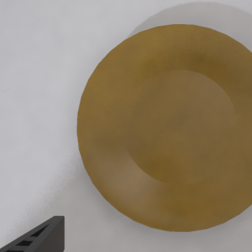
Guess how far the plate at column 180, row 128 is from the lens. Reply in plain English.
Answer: It's roughly 17.0 inches from the lens.
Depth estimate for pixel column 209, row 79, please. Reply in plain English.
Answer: Maybe 17.0 inches.
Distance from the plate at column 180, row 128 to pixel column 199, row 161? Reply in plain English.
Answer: 1.9 inches or so.
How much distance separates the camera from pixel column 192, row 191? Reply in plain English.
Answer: 16.6 inches, roughly.
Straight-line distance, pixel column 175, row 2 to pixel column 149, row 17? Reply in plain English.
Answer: Roughly 1.6 inches in a straight line.
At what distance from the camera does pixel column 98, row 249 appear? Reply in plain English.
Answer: It's roughly 17.2 inches from the lens.
